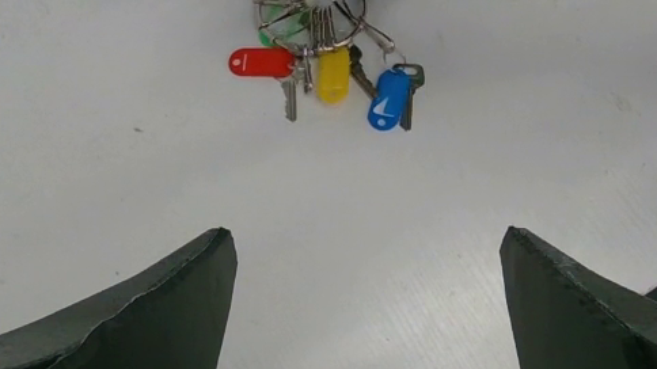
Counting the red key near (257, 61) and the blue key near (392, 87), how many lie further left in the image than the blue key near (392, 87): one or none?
one
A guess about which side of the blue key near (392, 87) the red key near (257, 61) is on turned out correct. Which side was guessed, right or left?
left
